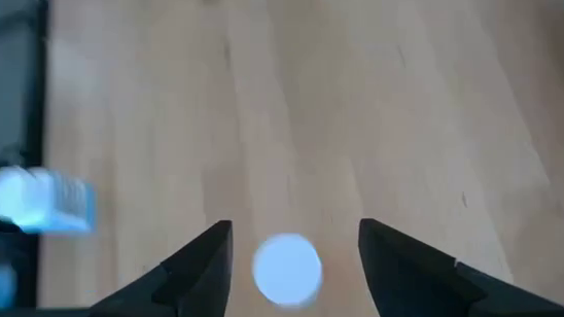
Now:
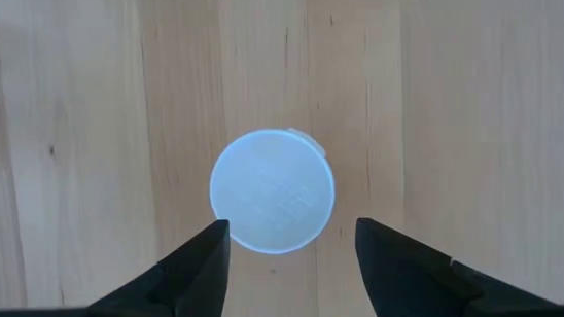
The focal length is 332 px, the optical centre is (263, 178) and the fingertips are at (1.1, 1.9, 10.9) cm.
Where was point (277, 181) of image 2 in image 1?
[288, 265]
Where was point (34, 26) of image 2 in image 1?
[139, 193]
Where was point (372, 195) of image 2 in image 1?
[347, 276]
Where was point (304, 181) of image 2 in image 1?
[302, 264]
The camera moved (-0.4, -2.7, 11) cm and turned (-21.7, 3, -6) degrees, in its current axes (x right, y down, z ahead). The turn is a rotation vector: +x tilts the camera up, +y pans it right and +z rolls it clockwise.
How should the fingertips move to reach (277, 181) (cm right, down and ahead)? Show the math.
Match in image 1: (288, 265)
Lens distortion: small
Corrected for the turn = (288, 265) rotated by (21.7, -3, 6) degrees = (268, 138)
Disparity in y = 138 - 181 = -43 px
Pixels from centre = 138 - 178 = -40 px
Depth = (focal length × move down - pixels from centre × move ahead) / disparity = (332 × (-2.7) - (-40) × 11) / (-43) = (-896.4 - (-440)) / (-43) = -456.4 / (-43) = 10.6 cm
Right of the camera = (x - centre x) × depth / focal length = (277 - 263) × 10.6 / 332 = 0.4 cm
Down from the camera = (y - centre y) × depth / focal length = (181 - 178) × 10.6 / 332 = 0.1 cm
Offset = (right, down, depth) - fingertips = (0.4, 0.1, 10.6) - (1.1, 1.9, 10.9) = (-0.7, -1.8, -0.3) cm
Would the fingertips close on that exact spot? maybe
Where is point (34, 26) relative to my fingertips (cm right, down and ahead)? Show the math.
Match in image 1: (139, 193)
Lens distortion: small
Corrected for the turn = (139, 193) rotated by (21.7, -3, 6) degrees = (116, 46)
Disparity in x = 116 - 34 = 82 px
Pixels from centre = 116 - 263 = -147 px
Depth = (focal length × move right - pixels from centre × move ahead) / disparity = (332 × (-0.4) - (-147) × 11) / 82 = (-132.8 - (-1617)) / 82 = 1484.2 / 82 = 18.1 cm
Right of the camera ≈ -12.6 cm
Down from the camera ≈ -8.5 cm
Offset = (right, down, depth) - fingertips = (-12.6, -8.5, 18.1) - (1.1, 1.9, 10.9) = (-13.7, -10.4, 7.2) cm
Would the fingertips close on that exact spot? no
